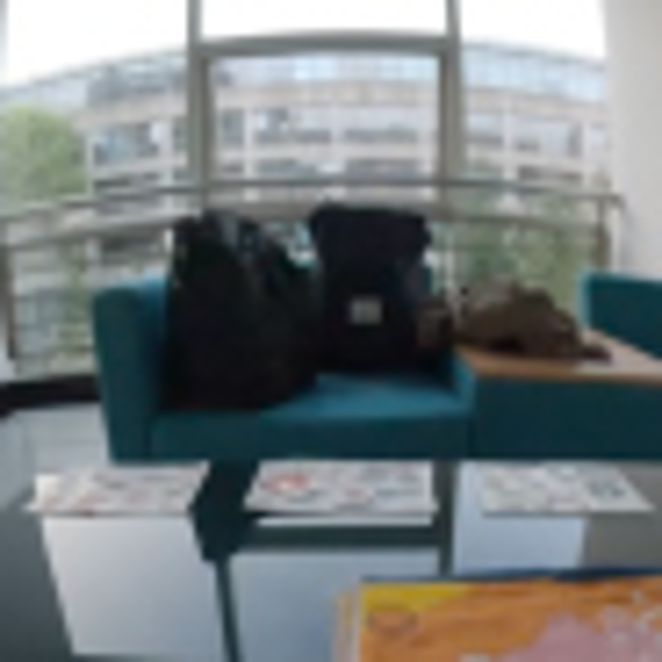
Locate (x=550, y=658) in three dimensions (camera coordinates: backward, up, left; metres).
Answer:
(-0.374, -0.217, -0.156)

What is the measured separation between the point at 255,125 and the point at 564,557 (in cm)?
310.5

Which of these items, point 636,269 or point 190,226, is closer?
point 190,226

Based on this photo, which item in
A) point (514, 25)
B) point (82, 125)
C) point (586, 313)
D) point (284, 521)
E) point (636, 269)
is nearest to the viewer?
point (284, 521)

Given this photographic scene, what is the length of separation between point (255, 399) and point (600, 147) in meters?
2.739

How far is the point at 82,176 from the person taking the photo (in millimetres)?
3293

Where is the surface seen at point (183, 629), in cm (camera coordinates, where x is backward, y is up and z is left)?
(-43.6, -22.5, 11.6)

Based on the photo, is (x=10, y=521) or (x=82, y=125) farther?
(x=82, y=125)

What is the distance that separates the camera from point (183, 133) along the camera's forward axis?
3263 millimetres

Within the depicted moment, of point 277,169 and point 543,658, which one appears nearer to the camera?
point 543,658

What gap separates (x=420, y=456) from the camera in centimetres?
113.0

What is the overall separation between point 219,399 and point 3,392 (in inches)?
98.34

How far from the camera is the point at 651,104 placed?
2485 millimetres

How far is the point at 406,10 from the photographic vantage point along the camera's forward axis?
3094 millimetres

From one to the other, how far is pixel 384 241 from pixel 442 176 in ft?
5.842

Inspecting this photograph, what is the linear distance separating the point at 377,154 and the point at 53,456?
2166mm

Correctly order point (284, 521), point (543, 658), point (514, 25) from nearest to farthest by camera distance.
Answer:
point (543, 658) → point (284, 521) → point (514, 25)

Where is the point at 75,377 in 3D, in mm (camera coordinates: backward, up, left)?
(-3204, -192, 1364)

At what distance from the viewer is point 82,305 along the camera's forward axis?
3.323 m

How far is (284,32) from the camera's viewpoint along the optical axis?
10.349 ft

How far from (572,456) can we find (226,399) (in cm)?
66.4

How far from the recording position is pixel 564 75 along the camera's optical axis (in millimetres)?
3058

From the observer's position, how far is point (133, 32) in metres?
3.176
